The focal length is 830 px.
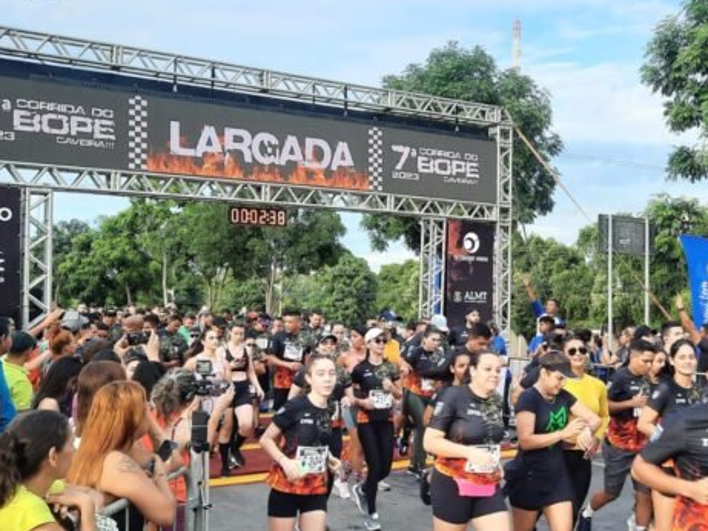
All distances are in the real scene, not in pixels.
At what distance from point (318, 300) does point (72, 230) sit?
29.2m

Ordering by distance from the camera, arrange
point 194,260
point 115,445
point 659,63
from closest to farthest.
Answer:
point 115,445
point 659,63
point 194,260

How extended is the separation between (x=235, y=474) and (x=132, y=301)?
44.5m

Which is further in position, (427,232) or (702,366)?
(427,232)

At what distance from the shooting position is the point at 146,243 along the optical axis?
48.5m

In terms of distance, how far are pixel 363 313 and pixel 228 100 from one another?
40.2 m

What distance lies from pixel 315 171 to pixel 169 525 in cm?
1300

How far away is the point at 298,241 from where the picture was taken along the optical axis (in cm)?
3421

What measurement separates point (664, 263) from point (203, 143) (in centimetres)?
2157

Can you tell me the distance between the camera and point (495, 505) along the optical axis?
4.88 metres

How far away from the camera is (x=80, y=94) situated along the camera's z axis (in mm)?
14701

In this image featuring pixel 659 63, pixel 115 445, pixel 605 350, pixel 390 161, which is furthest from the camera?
pixel 659 63

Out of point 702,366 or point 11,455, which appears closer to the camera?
point 11,455

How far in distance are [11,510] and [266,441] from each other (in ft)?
8.00

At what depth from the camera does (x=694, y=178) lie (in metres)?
21.6

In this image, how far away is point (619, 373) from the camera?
23.4ft

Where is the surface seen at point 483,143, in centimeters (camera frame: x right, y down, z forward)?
(288, -272, 1823)

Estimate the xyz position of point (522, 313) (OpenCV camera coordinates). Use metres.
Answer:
(9.10, 2.61, 43.77)

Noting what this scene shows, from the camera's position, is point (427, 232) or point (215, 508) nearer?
point (215, 508)

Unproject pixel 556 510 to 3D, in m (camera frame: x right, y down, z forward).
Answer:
(1.30, 1.57, 5.15)

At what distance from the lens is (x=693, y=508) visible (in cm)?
361

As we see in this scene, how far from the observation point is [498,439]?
5024 millimetres

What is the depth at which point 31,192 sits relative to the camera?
14.3 m
